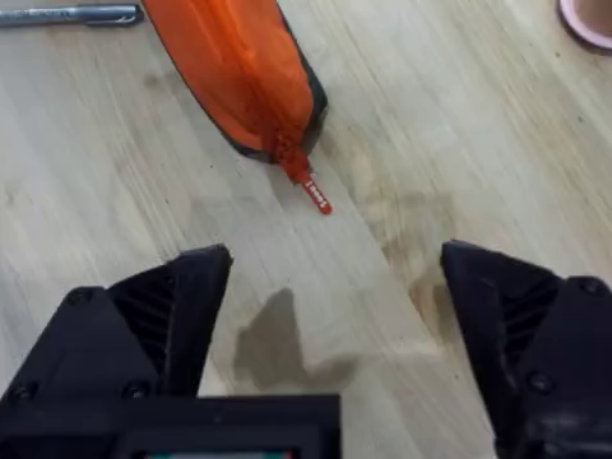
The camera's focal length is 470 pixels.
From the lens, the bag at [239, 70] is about 26 cm away.
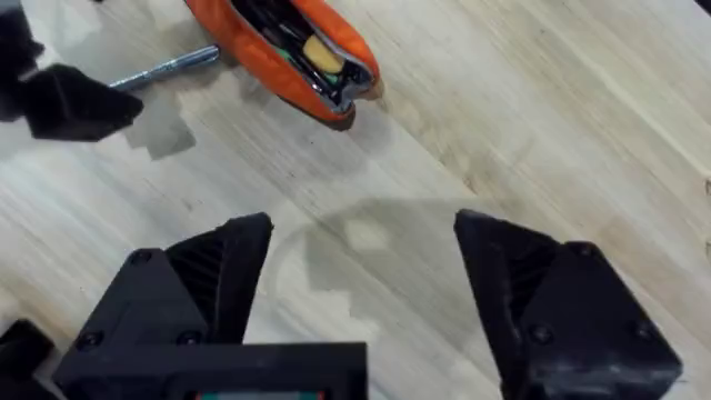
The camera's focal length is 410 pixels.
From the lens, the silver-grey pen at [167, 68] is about 41 cm away.
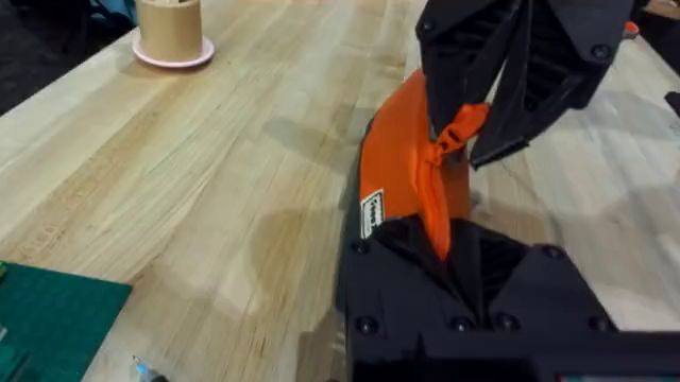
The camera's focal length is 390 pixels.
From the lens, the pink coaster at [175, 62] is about 39 cm away.
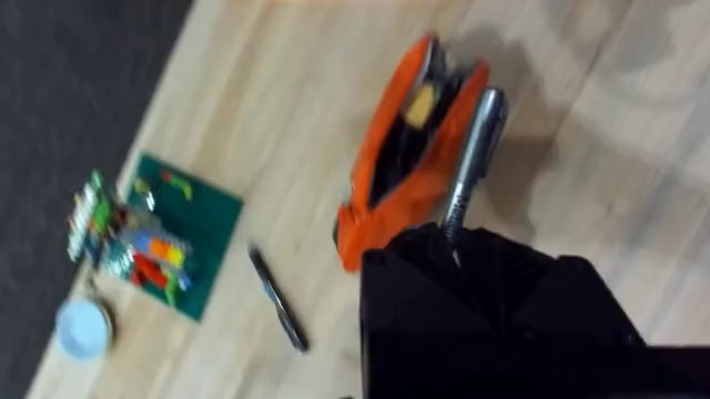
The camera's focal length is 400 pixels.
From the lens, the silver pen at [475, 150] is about 20 cm away.
